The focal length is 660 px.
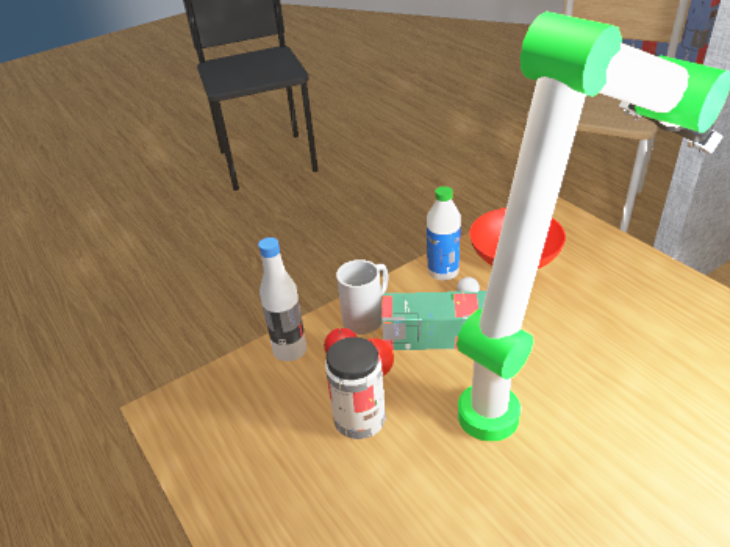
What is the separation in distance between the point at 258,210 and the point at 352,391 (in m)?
2.061

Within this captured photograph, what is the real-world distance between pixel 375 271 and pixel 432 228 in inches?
5.66

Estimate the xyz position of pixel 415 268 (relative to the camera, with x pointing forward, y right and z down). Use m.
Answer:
(1.302, 0.099, -0.010)

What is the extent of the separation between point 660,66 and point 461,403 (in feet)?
1.714

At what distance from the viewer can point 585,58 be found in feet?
2.202

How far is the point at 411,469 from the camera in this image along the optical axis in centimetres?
94.1

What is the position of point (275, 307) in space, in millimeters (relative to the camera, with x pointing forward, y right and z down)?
(1047, -143, 54)

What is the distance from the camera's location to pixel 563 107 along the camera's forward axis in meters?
0.718

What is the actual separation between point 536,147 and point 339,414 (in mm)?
470

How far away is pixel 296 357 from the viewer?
112.5cm

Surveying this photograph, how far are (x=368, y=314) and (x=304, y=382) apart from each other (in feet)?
0.531

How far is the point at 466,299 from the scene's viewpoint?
1112 mm

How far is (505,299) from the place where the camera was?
83.7 cm

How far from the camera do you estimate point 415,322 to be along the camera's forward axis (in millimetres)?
1086

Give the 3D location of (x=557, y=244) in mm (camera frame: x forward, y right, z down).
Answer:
(1276, 370, -55)

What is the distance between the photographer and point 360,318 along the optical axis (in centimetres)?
114.1

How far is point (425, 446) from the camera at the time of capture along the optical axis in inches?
38.25
